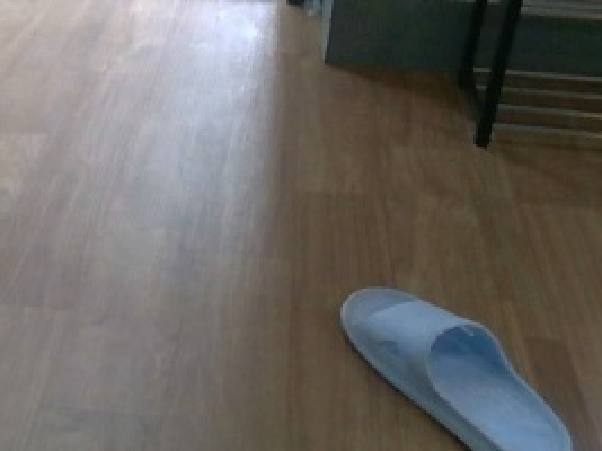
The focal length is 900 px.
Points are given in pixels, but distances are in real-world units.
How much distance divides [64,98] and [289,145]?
0.323 metres

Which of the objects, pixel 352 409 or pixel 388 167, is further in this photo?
pixel 388 167

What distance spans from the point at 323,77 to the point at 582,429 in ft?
2.247

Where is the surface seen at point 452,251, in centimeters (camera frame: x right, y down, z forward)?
(15.5, 2.6, 97.3)

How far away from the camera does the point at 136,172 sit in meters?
1.051

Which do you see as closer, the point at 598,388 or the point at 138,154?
the point at 598,388

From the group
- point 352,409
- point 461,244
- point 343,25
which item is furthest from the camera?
point 343,25

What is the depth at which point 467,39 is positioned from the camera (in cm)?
133.3

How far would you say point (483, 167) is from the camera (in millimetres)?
1127

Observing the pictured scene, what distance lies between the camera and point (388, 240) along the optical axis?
0.978 meters

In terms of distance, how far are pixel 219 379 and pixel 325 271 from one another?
18.6 centimetres

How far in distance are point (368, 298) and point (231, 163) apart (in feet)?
1.039

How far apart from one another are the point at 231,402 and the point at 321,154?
1.429 ft

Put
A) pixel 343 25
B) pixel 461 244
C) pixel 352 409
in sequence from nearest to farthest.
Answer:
pixel 352 409
pixel 461 244
pixel 343 25

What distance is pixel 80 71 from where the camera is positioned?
1.277 m

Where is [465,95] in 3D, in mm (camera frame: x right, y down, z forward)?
(227, -183, 1297)

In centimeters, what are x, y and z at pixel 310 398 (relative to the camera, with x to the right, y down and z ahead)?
(0.6, 14.7, 78.3)

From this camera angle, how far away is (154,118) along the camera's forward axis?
3.843ft

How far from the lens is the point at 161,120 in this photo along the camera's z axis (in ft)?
3.827

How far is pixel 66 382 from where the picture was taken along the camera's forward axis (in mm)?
766

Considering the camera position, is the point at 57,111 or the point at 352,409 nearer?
the point at 352,409

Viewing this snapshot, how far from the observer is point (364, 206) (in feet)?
3.378

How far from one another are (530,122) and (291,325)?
21.32 inches
